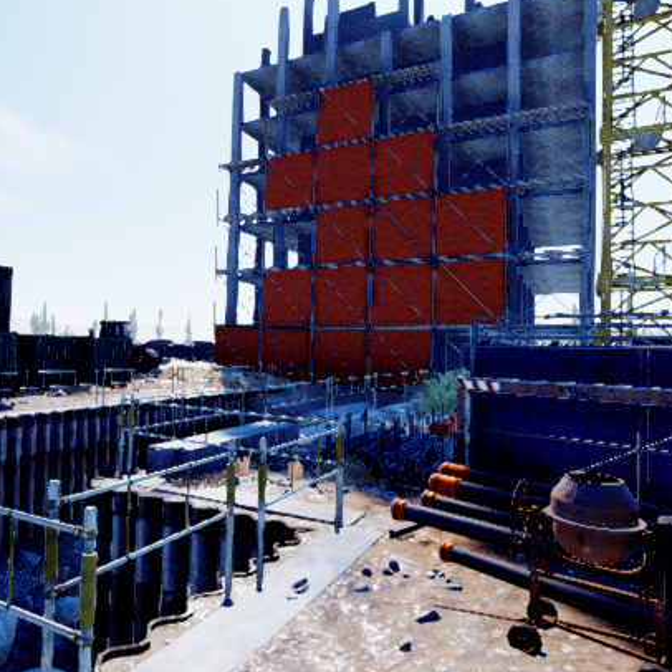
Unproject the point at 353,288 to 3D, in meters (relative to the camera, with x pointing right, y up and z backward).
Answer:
(0.95, 3.04, -34.25)

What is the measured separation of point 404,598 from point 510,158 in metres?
31.8

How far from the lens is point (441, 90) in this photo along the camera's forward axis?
113 feet

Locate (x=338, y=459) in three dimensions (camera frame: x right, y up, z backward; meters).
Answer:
(0.00, -1.49, -6.44)

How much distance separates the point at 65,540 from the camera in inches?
637

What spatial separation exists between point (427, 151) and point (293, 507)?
29.3m

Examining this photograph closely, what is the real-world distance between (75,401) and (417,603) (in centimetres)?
1833

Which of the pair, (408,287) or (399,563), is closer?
(399,563)

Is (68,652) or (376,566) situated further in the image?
(68,652)

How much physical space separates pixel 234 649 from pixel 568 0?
1562 inches

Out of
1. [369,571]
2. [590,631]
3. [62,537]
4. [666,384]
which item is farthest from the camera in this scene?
[62,537]

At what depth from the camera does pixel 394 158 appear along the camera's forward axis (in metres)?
33.5

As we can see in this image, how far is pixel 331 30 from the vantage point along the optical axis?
3763 cm

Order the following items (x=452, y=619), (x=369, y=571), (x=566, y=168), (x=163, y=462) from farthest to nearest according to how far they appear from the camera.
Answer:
(x=566, y=168) > (x=163, y=462) > (x=369, y=571) > (x=452, y=619)

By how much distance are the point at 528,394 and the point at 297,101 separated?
3566 cm

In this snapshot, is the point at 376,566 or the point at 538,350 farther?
the point at 538,350

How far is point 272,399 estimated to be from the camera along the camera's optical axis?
2823 centimetres

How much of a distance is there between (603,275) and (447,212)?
47.1 feet

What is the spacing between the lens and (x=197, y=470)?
28.7 ft

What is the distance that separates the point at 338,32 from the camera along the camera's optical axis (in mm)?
42024

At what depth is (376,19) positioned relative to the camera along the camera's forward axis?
40841mm

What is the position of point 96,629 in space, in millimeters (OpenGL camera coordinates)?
(-3726, -4547, -7897)

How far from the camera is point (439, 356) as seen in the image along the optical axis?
33463 millimetres
